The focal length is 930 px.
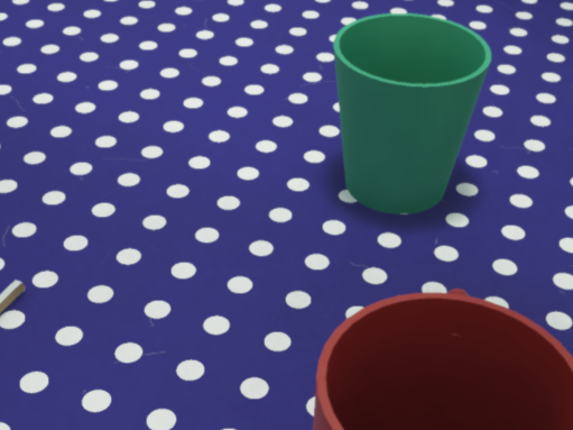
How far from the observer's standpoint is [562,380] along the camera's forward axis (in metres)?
0.313

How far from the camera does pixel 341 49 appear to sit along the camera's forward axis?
52.7 cm

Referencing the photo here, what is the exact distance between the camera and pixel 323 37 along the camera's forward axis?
727 mm

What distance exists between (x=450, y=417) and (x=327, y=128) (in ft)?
0.955

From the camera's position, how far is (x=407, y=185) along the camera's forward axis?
20.91 inches

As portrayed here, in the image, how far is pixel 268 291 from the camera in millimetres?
491

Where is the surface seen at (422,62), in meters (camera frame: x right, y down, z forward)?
(0.082, -0.092, 0.559)

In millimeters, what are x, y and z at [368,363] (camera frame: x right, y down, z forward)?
(30, 55, 342)

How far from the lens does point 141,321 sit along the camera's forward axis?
1.541 feet

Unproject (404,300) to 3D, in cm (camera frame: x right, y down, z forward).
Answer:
(4.2, 3.0, 33.0)

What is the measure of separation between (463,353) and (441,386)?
21 millimetres

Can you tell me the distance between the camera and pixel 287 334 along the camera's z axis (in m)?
0.466

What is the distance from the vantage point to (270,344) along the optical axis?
460mm

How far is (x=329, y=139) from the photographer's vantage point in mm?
610

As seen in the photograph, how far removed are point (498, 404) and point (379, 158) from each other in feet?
0.663

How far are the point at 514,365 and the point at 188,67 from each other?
413 mm
